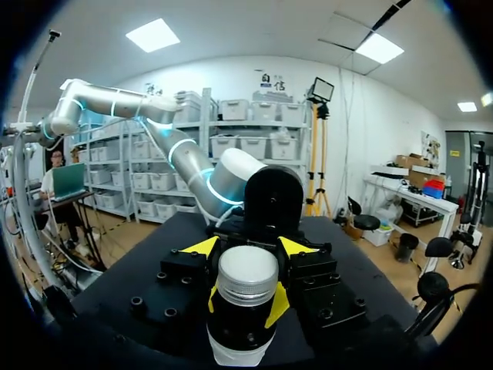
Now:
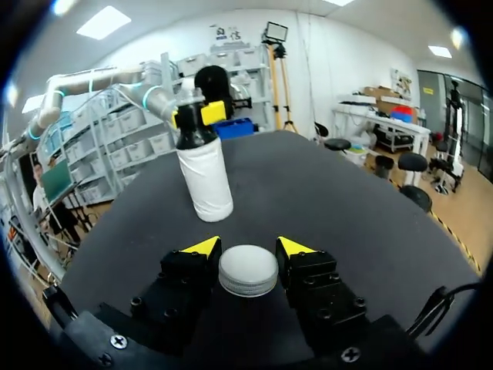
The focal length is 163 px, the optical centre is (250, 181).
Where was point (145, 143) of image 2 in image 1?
[169, 177]
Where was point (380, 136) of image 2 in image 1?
[407, 209]
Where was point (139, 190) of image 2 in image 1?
[145, 270]
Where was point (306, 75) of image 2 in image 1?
[344, 140]
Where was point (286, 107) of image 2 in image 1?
[321, 174]
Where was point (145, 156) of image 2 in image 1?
[167, 190]
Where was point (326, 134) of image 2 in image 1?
[359, 212]
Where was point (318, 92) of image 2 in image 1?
[353, 159]
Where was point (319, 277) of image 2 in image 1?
on the gripper
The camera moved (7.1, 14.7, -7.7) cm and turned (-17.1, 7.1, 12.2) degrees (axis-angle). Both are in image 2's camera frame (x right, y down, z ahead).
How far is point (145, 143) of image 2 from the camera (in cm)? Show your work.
In image 1: (169, 177)
Lens distortion: too large to triangulate
Depth by eye ≈ 162.6 cm
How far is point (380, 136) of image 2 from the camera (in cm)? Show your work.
In image 1: (407, 209)
Lens distortion: too large to triangulate
Depth by eye ≈ 221.3 cm
